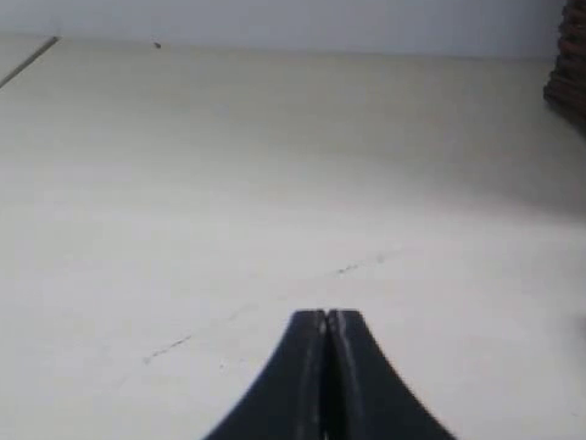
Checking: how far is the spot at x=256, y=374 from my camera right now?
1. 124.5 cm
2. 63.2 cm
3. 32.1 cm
3

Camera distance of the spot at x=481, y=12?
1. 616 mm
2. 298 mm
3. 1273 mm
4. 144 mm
1

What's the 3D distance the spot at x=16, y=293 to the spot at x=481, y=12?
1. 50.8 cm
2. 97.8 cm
1

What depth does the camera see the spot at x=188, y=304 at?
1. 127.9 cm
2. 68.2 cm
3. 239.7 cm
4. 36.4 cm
4

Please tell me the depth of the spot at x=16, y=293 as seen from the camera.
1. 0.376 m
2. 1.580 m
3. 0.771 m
1

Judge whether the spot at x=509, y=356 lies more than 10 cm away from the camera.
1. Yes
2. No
1

